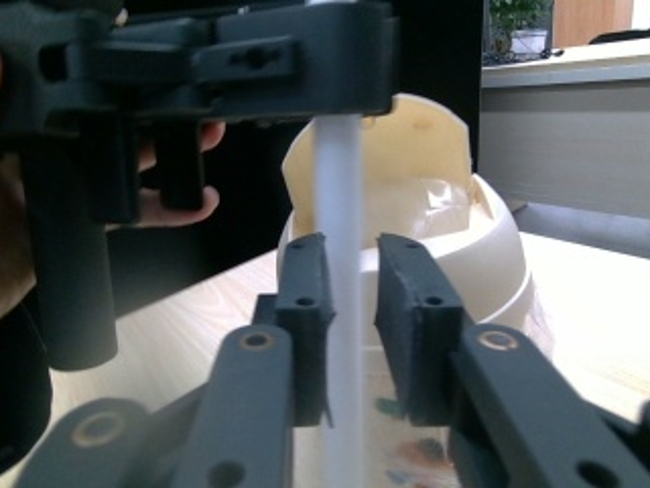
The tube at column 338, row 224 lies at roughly 11 cm from the camera.
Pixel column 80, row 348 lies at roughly 19 cm from the camera.
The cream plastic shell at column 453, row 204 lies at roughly 22 cm from the camera.
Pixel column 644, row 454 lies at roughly 6 cm from the camera.
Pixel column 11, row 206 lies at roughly 19 cm from the camera.
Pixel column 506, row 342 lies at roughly 7 cm from the camera.
